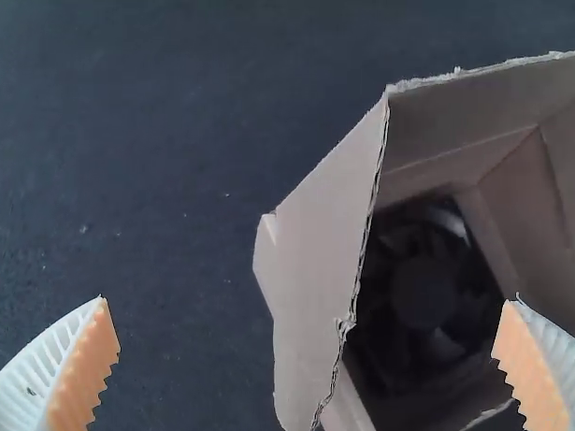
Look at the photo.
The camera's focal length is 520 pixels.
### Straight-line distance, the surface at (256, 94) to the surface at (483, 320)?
roughly 21.5 cm

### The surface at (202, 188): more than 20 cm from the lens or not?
yes

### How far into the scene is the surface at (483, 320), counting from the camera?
roughly 29.6 cm

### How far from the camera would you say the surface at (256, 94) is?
roughly 35.3 cm

